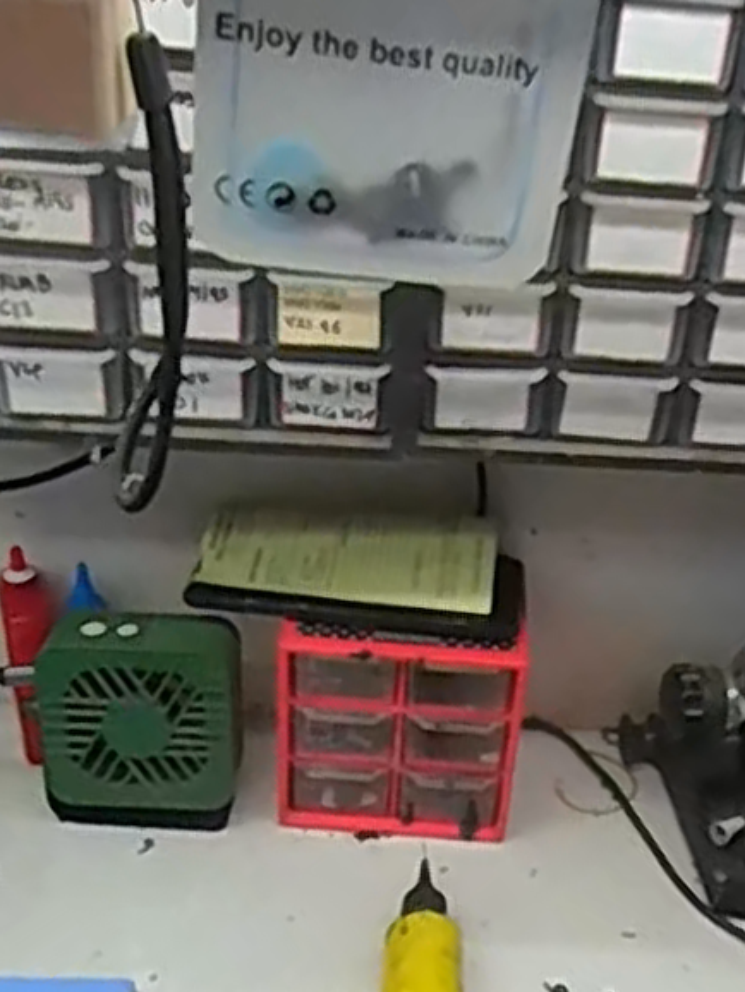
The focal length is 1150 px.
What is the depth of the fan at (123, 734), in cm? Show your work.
Opposite edges: (133, 612), (133, 826)
Actual size ≈ 11.2 cm
Size in the image = 826 − 612 = 214 px
Distance = focal length × actual size ÷ size in the image = 1150 × 11.2 ÷ 214 = 60.2 cm
